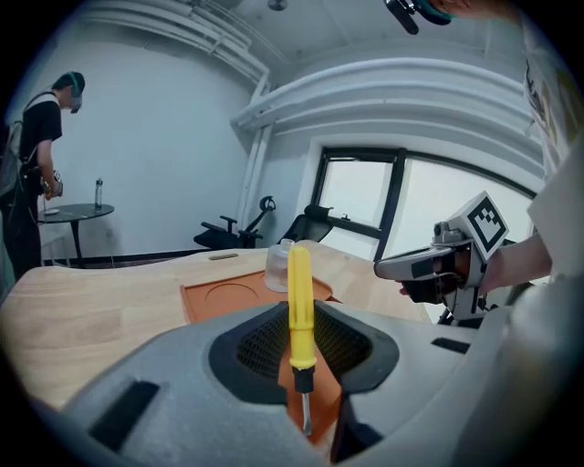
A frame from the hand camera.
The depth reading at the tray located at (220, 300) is 18 centimeters.
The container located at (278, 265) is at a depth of 23 centimeters.
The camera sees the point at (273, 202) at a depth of 150 centimeters.
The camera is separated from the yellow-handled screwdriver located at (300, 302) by 10 centimeters.
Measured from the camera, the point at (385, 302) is 38 centimeters away.
